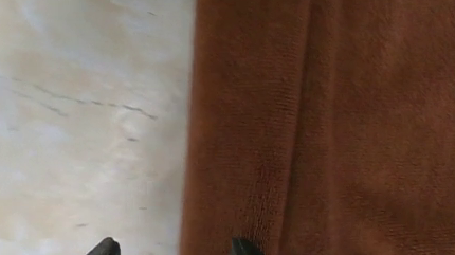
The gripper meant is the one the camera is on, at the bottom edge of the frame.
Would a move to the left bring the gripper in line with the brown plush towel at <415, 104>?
No.
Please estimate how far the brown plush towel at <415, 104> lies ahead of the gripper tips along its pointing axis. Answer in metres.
0.047 metres.
